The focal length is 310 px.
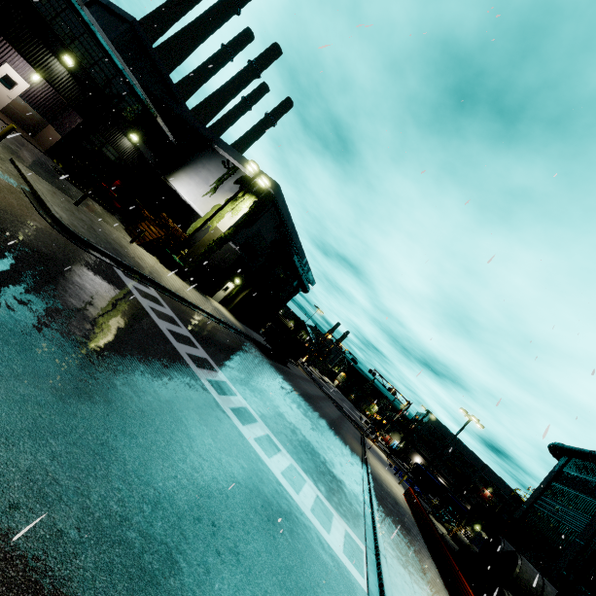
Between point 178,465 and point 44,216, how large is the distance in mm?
10601

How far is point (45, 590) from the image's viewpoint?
3.10 m

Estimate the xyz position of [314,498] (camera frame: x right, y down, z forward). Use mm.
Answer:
(569, 7009, 10945)

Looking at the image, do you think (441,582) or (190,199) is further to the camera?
(190,199)

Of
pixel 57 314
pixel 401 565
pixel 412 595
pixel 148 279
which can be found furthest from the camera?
pixel 148 279

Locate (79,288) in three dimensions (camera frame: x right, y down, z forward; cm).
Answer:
(-640, -29, 912)

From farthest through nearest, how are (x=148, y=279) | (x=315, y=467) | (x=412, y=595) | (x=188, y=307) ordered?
1. (x=188, y=307)
2. (x=148, y=279)
3. (x=315, y=467)
4. (x=412, y=595)

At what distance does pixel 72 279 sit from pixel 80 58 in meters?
18.8

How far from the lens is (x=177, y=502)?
548 centimetres

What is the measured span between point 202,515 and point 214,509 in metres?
0.44

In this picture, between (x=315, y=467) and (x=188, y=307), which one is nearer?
(x=315, y=467)

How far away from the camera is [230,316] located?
31.6m

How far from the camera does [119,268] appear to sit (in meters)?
13.8

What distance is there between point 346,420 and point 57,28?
50.3 metres

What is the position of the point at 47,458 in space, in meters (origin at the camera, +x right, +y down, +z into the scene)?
(-3.36, 2.14, 4.19)

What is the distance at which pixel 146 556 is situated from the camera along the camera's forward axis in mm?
4223

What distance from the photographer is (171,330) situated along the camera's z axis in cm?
1307

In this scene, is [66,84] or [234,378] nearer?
[234,378]

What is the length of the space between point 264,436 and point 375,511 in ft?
25.8

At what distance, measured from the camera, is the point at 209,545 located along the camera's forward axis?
528 centimetres

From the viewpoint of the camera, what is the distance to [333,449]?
2095 centimetres

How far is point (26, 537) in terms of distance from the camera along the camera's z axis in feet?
10.9

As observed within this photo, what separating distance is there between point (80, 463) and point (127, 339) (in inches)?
195
